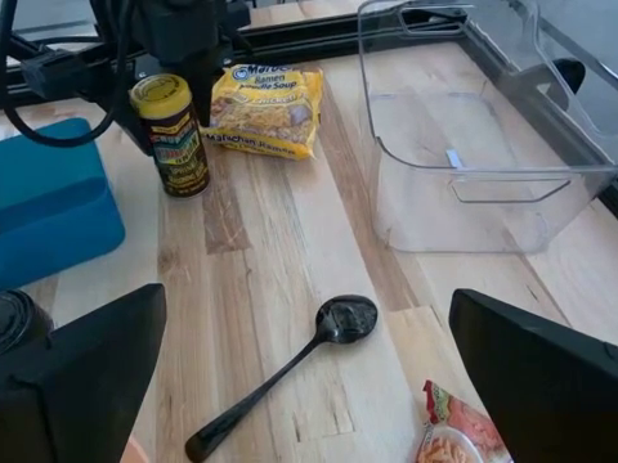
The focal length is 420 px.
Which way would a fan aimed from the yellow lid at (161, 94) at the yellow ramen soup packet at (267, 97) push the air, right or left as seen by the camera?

right

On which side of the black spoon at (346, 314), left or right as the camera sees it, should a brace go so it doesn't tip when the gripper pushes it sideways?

right

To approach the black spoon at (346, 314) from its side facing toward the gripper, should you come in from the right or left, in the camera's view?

left

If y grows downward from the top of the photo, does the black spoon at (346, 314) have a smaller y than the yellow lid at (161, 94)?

no

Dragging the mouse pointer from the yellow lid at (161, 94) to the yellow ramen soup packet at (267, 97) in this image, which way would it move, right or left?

right

